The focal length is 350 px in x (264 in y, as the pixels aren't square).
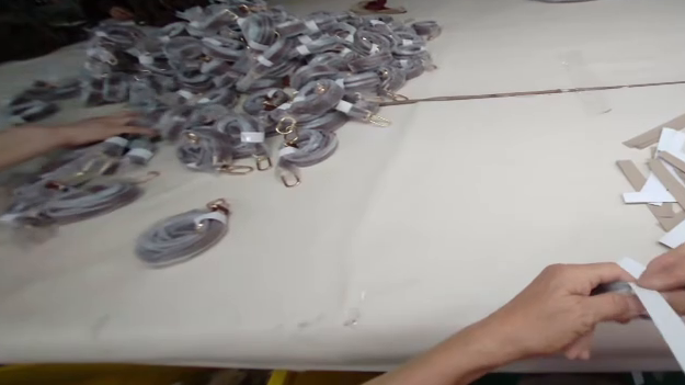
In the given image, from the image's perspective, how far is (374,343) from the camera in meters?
0.43

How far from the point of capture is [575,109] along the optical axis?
521 mm

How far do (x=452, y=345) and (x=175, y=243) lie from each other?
1.532 feet

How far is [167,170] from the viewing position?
0.87 meters

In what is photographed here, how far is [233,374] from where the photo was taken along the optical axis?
43.11 inches

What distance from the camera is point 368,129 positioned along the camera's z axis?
0.72 meters

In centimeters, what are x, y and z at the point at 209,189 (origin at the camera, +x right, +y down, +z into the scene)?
(-19.6, -1.5, 77.2)

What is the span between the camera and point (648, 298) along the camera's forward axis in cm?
19.9

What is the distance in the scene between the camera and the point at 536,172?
464mm

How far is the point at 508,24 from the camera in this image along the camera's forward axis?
88.6 cm

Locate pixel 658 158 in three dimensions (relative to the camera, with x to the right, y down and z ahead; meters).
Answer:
(0.421, -0.053, 0.373)

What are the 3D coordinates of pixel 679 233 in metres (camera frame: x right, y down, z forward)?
(0.362, 0.076, 0.302)

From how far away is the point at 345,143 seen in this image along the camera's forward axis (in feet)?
2.36

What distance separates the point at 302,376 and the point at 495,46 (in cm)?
95.6

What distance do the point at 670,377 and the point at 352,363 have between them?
0.89 meters
